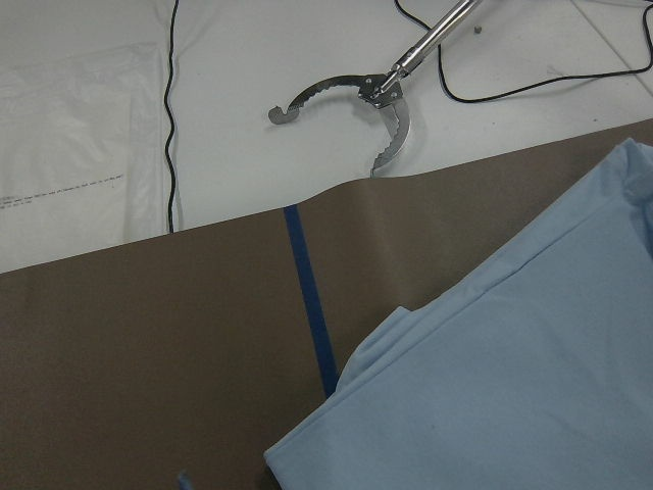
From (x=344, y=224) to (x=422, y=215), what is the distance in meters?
0.056

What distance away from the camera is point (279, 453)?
0.261 meters

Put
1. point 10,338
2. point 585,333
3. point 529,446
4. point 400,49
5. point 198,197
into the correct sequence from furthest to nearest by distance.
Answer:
point 400,49 > point 198,197 > point 10,338 > point 585,333 > point 529,446

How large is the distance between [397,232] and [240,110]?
0.313m

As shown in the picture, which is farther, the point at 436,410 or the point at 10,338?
the point at 10,338

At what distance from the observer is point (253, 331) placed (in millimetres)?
304

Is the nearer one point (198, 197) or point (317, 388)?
point (317, 388)

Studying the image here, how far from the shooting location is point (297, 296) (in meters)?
0.313

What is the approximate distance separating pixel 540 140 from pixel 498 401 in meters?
0.334

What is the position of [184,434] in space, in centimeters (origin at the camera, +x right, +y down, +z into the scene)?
(-8.3, 10.8, 27.6)

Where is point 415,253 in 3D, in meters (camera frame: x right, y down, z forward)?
(0.060, 0.004, 0.321)

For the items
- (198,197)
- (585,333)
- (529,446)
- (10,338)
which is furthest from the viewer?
(198,197)

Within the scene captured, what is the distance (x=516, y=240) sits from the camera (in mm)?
320

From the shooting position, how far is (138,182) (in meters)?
0.515

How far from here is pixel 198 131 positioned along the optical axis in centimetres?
54.7

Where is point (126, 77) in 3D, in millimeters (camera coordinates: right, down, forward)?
(-256, -218, 604)

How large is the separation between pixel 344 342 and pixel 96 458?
0.520 feet

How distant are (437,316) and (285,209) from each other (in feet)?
0.436

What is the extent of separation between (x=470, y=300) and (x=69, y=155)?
47.5 centimetres

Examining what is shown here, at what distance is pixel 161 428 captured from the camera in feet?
0.914

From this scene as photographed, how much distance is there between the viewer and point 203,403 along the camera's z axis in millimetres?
283

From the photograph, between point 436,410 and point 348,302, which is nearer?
point 436,410

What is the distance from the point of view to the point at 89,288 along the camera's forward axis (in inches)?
13.02
